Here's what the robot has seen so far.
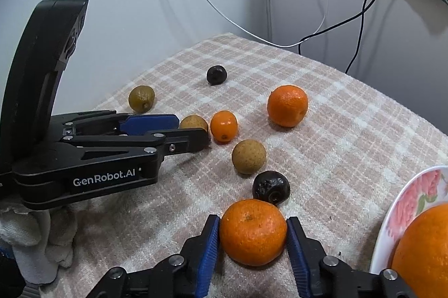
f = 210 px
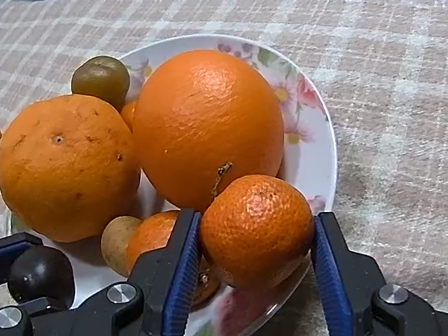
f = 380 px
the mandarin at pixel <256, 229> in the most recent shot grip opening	3.3 centimeters
